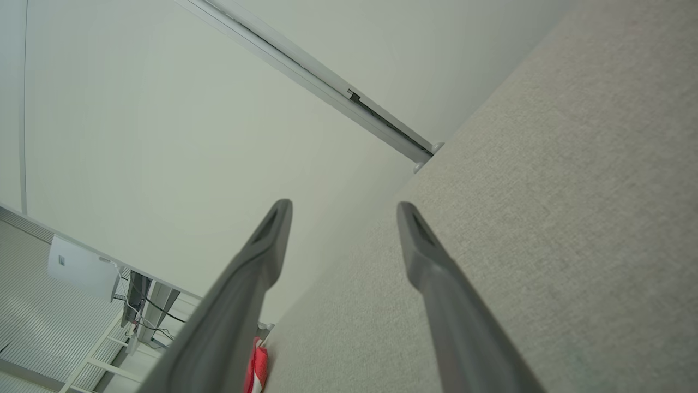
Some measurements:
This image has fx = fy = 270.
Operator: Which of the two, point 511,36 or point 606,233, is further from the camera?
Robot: That would be point 511,36.
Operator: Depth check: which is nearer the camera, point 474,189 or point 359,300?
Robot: Point 474,189 is nearer.
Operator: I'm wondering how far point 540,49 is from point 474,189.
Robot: The distance is about 0.198 metres.
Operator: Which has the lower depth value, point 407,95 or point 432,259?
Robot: That's point 432,259.
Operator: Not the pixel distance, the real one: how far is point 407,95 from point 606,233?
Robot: Around 0.525 metres, point to point.
